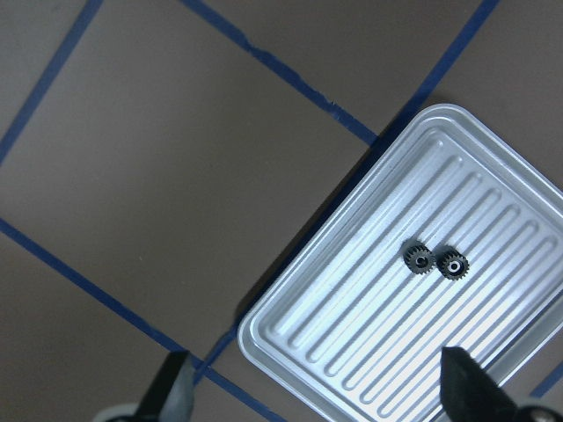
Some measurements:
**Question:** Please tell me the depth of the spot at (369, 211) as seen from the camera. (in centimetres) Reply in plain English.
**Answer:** In this image, the depth of the spot at (369, 211) is roughly 32.0 cm.

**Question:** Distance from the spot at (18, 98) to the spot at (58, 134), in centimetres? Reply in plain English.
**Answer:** From the spot at (58, 134) to the spot at (18, 98) it is 4.1 cm.

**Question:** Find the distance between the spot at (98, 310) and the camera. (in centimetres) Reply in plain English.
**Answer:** The range from the camera to the spot at (98, 310) is 34.9 cm.

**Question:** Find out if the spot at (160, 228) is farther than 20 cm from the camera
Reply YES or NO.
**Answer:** YES

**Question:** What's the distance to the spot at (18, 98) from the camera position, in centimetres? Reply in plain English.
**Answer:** In camera coordinates, the spot at (18, 98) has a depth of 32.1 cm.

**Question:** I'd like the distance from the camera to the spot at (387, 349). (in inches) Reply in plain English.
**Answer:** In camera coordinates, the spot at (387, 349) has a depth of 13.4 in.

